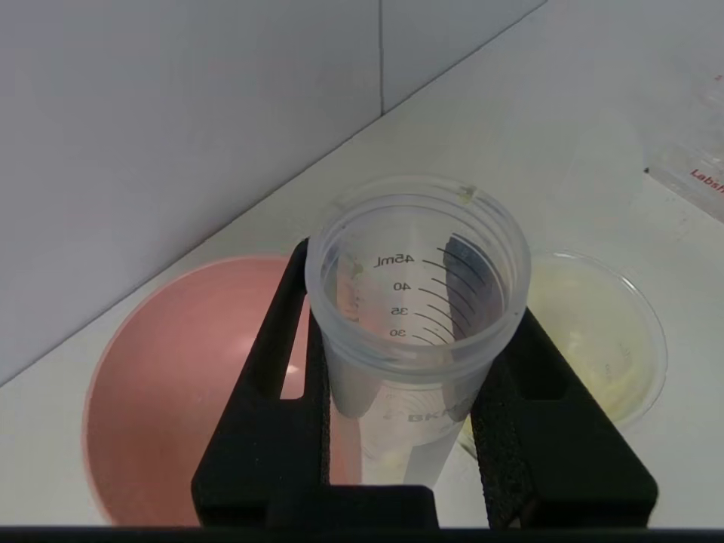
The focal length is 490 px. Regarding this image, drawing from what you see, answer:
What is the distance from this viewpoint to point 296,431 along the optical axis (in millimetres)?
73

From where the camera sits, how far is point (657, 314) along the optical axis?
31.7 centimetres

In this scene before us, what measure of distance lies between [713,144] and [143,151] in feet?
1.181

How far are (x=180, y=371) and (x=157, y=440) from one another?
0.125ft

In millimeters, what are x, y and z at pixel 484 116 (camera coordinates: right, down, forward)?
(99, -126, 397)

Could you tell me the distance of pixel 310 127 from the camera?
1.137 ft

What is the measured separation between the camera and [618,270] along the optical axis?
0.332 m

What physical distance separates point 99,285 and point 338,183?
7.09 inches

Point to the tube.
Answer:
(354, 332)

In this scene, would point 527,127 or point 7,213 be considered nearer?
point 7,213

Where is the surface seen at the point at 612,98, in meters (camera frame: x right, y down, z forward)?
(0.204, -0.141, 0.399)

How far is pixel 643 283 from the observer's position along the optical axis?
0.327m

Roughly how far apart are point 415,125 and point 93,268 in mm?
260

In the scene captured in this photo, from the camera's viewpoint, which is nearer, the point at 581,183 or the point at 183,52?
the point at 183,52

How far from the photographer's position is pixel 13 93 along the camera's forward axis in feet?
0.635

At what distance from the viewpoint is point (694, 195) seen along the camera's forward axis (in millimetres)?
348

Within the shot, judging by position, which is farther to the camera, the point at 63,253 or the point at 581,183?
the point at 581,183

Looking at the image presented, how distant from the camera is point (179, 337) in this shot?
266 mm
